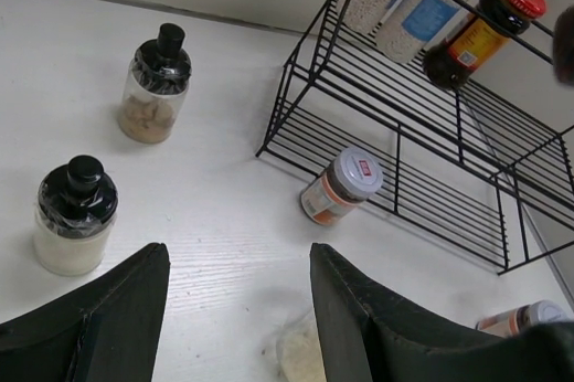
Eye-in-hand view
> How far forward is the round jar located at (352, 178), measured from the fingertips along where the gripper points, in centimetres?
24.6 cm
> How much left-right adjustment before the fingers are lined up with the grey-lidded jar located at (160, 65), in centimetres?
left by 8.6 cm
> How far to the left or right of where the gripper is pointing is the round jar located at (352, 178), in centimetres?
right by 11.5 cm
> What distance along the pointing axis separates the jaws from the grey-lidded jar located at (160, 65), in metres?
0.287 m
